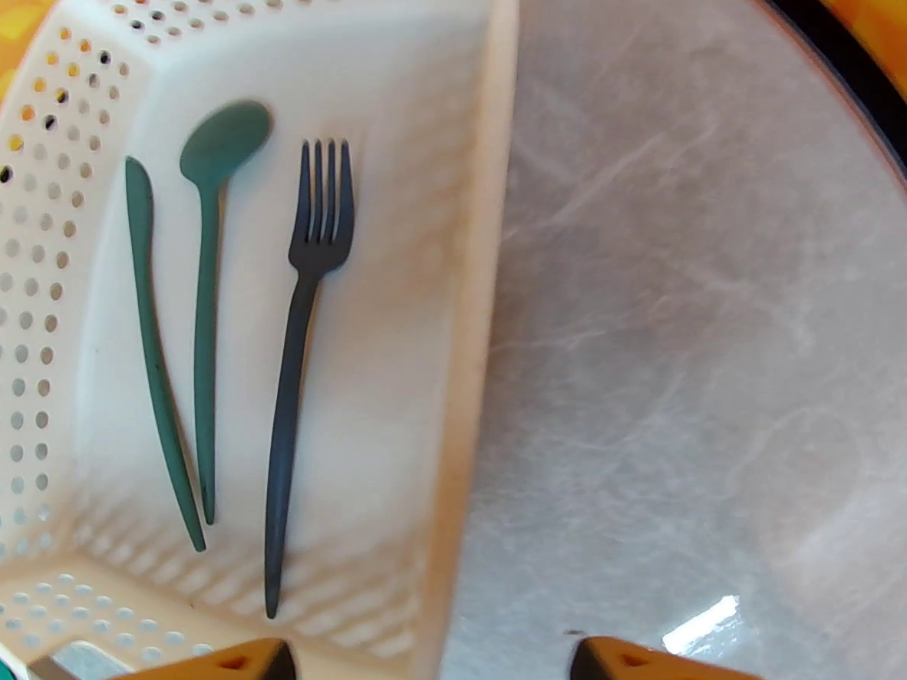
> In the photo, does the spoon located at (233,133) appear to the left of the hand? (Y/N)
Y
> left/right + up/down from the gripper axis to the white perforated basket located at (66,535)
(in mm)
Move the gripper 184 mm left and 73 mm down.
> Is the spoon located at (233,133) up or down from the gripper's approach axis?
In the gripper's own frame, the vertical direction toward the spoon located at (233,133) is up.
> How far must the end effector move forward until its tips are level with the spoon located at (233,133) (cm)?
15.2 cm ahead.
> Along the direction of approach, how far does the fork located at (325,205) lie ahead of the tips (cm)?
About 13.0 cm.
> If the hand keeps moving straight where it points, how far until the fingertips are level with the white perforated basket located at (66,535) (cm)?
Around 9.2 cm forward.
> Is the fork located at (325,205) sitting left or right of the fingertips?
For the fork located at (325,205), it's left.
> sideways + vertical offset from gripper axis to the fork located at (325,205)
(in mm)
The alignment correction needed for the fork located at (325,205) in the tool frame is 37 mm left and 65 mm up.
